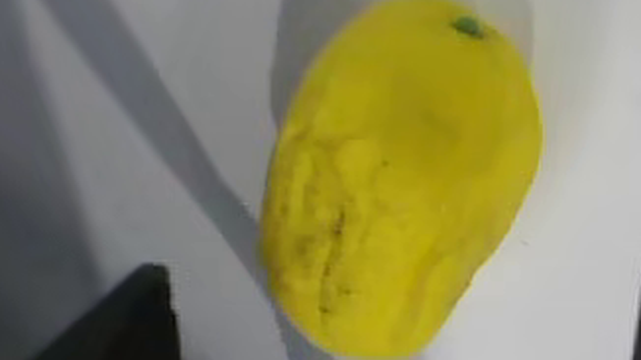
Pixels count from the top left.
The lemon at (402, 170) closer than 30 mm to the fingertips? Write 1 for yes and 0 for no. 0
